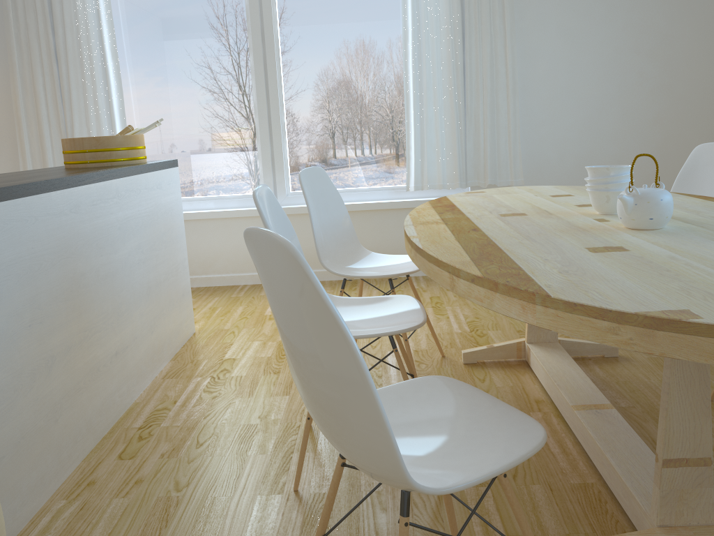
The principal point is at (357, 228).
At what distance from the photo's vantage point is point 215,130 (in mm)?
4343

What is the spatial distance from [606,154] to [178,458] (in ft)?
11.1

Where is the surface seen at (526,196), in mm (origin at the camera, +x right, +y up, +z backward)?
(722, 139, -2633)

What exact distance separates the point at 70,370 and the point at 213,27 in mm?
2869

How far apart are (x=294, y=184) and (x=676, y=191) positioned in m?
2.46

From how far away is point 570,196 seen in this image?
2.55m

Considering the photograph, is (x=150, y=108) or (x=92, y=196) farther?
(x=150, y=108)

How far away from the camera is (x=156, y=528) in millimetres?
1701

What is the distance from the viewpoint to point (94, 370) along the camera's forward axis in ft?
7.25

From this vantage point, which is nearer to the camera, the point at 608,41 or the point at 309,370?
the point at 309,370

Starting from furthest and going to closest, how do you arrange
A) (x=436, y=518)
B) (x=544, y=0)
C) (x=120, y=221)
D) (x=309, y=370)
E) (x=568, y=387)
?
(x=544, y=0) > (x=120, y=221) > (x=568, y=387) > (x=436, y=518) > (x=309, y=370)

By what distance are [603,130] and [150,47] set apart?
3.15 metres

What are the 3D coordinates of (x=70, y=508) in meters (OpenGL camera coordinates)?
(-0.85, -0.82, -1.82)

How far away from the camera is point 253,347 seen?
10.2ft

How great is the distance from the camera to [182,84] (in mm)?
4297

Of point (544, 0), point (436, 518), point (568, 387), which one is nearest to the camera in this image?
point (436, 518)

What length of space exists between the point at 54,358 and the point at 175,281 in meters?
1.19

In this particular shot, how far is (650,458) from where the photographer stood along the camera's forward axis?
68.0 inches

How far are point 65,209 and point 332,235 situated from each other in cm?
110

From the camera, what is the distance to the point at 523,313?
1211 mm

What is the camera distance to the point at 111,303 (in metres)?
2.38

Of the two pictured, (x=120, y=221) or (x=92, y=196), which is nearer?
(x=92, y=196)

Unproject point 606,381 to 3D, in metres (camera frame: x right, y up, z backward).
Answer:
(1.00, -0.61, -2.47)
